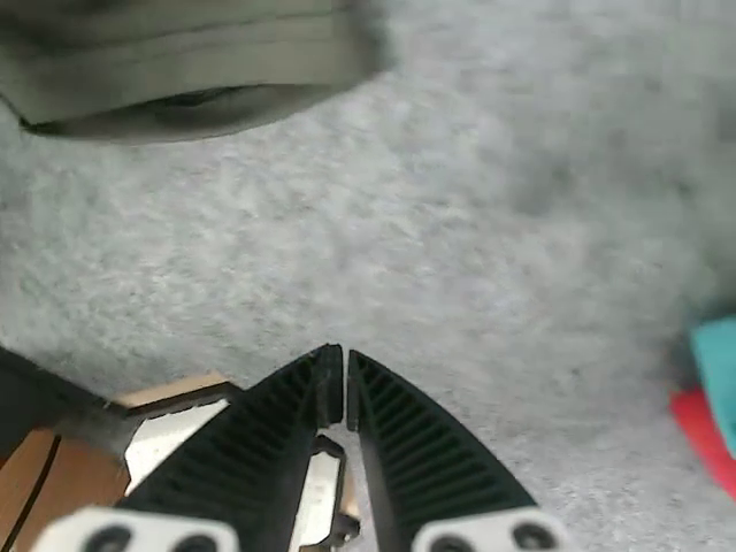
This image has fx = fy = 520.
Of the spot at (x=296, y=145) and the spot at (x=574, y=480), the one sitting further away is the spot at (x=574, y=480).
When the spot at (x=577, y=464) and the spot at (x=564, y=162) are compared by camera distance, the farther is the spot at (x=577, y=464).
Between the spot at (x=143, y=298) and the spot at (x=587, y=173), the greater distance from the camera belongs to the spot at (x=143, y=298).
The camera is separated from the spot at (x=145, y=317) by 22 centimetres.
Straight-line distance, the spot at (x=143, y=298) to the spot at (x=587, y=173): 18 centimetres.
